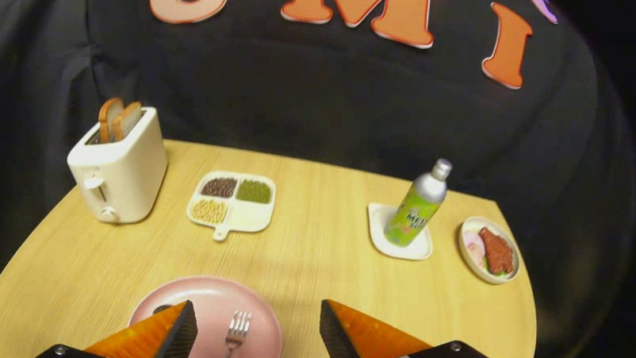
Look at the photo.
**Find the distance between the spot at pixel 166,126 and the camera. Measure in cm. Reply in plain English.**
From where the picture was taken, the spot at pixel 166,126 is about 73.1 centimeters away.

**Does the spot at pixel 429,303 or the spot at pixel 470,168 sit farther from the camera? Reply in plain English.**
Between the spot at pixel 429,303 and the spot at pixel 470,168, the greater distance from the camera belongs to the spot at pixel 470,168.

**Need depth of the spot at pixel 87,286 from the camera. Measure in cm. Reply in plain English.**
The range from the camera to the spot at pixel 87,286 is 24.9 centimeters.

